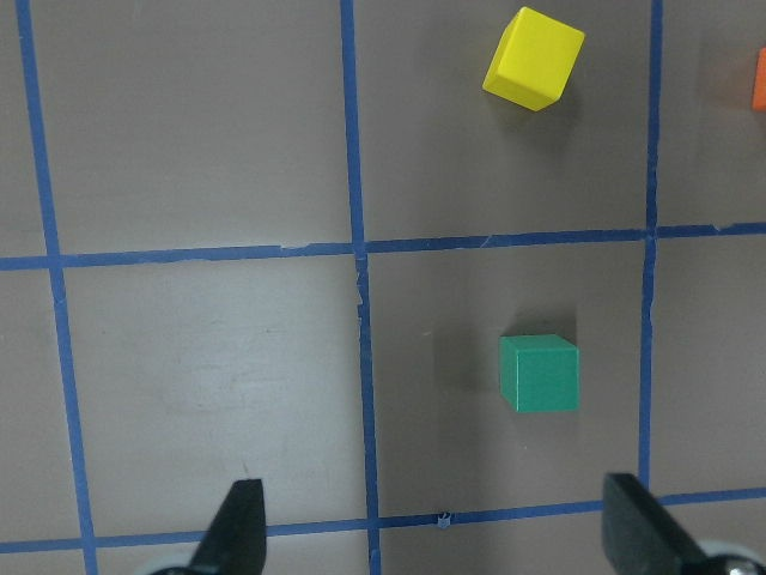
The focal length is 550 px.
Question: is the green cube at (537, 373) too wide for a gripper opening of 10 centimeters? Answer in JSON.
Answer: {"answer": false}

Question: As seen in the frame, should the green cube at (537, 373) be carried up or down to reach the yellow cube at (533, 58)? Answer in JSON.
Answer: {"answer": "up"}

